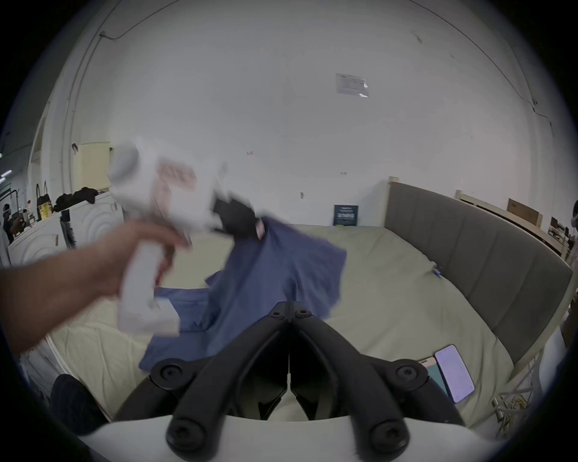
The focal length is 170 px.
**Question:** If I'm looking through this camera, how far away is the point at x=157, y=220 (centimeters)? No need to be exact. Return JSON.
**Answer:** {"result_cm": 14}

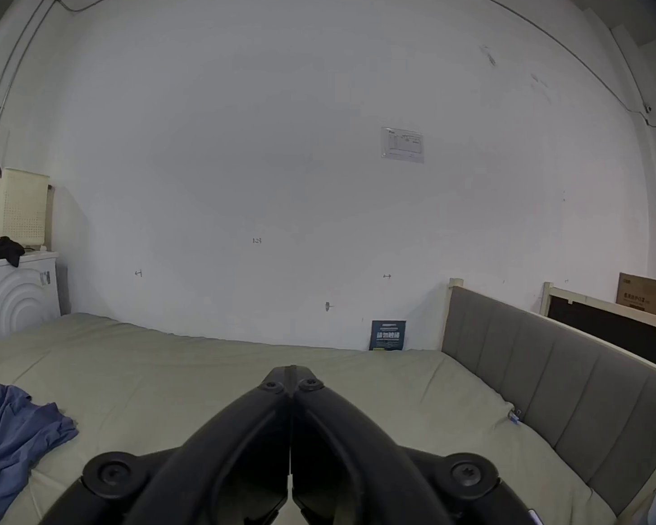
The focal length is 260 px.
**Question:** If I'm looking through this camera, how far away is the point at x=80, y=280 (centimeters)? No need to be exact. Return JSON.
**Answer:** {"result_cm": 103}

